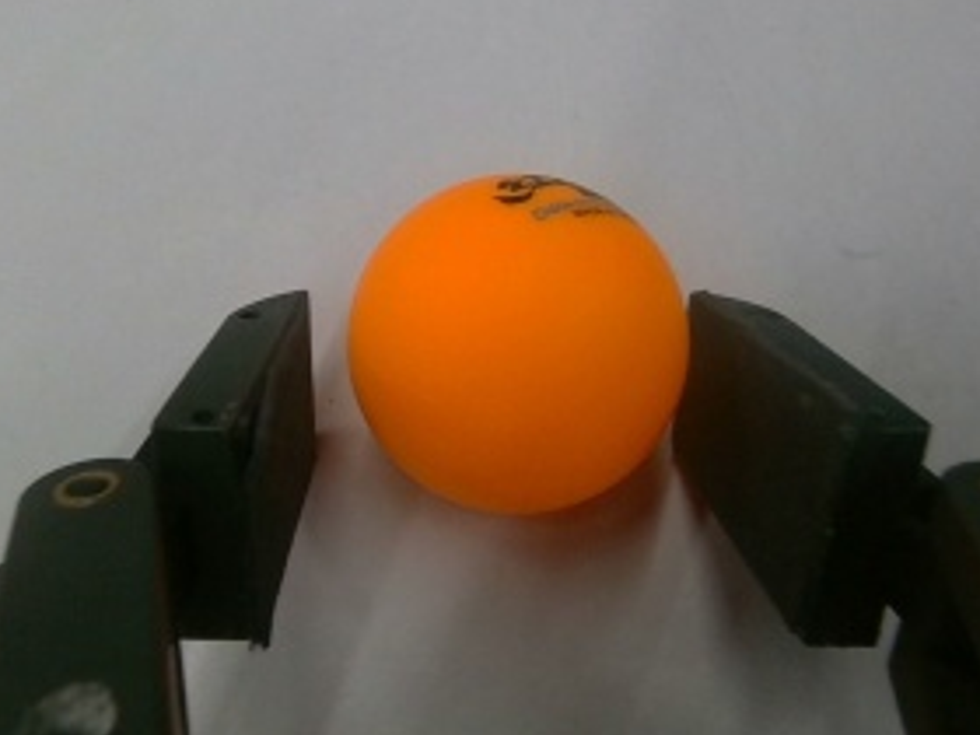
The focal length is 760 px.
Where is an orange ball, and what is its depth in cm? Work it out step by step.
Pixel: (519, 320)
Opposite edges: (351, 344), (687, 344)
Span in the image = 687 − 351 = 336 px
True span ≈ 3.2 cm
Depth = focal length × true span / span in the image = 760 × 3.2 / 336 = 7.2 cm
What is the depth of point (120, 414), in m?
0.110
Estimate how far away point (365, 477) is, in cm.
10.5
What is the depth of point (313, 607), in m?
0.097
